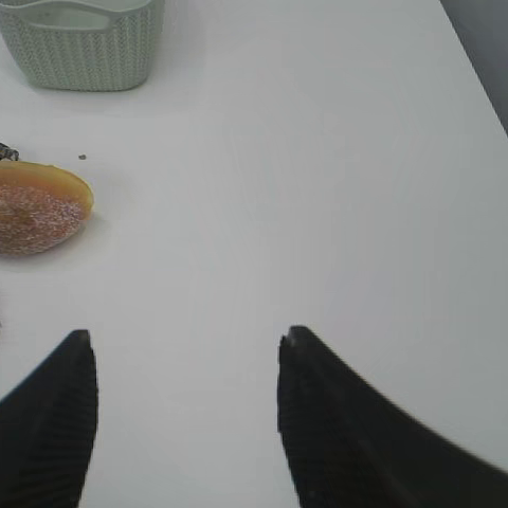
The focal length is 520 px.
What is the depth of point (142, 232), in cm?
40.9
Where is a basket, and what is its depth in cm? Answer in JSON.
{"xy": [69, 44], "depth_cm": 45.5}
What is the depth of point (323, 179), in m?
0.448
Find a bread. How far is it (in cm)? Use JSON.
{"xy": [5, 206], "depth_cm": 35.0}
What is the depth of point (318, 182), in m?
0.446
